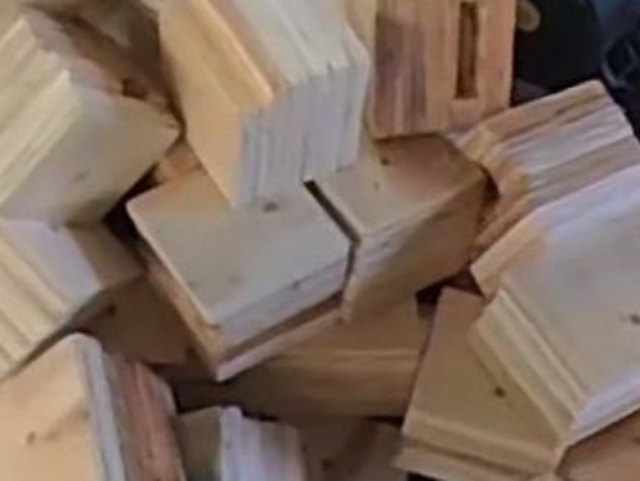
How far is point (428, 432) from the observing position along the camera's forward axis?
2.658ft

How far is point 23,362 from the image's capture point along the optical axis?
0.760 meters

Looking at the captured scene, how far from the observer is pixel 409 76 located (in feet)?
2.560

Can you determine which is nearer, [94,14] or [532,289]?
[532,289]

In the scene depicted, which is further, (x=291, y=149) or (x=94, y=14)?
(x=94, y=14)

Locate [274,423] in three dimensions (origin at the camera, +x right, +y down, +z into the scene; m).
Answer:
(-0.029, 0.114, 0.844)

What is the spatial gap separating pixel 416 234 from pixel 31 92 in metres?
0.239

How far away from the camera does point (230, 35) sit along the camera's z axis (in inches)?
28.56

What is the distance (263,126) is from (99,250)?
0.494 ft

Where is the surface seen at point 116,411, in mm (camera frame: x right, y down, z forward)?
(-112, 94, 738)

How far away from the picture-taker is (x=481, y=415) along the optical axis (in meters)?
0.805

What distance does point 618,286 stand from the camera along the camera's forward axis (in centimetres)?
76.2

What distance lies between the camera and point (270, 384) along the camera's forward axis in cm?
84.2

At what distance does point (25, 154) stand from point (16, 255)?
60 millimetres

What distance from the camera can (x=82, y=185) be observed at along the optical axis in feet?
2.493

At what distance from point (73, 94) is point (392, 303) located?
239 millimetres

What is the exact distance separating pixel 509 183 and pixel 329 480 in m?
0.224

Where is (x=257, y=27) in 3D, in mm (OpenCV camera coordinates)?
(-34, -115, 725)

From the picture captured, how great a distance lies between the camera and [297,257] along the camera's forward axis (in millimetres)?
773

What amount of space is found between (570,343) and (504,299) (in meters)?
0.049
